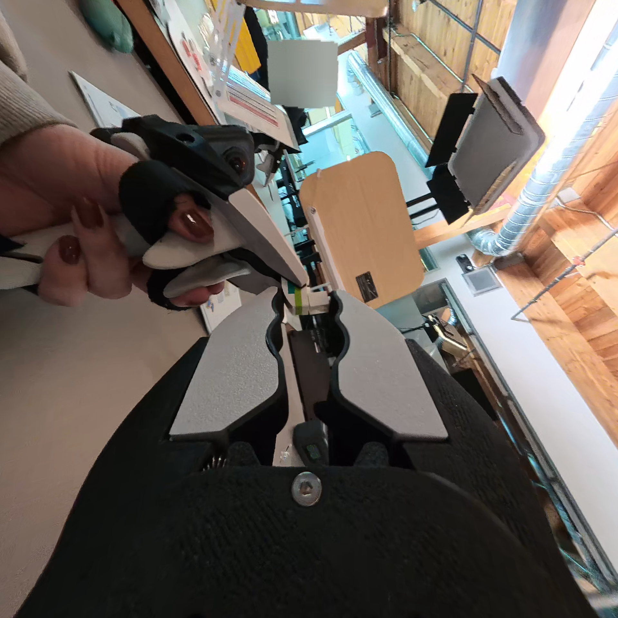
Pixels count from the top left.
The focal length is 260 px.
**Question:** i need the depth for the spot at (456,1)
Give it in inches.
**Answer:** 130.4 in from the camera.

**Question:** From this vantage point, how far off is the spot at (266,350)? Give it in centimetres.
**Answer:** It's 8.9 cm away.

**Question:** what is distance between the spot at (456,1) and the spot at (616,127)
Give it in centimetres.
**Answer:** Close to 274.3 cm.

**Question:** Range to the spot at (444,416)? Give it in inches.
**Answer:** It's roughly 2.6 in from the lens.

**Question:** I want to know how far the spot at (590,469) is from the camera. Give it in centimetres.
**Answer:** The depth is 284.2 cm.

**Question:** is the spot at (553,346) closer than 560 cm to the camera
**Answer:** yes

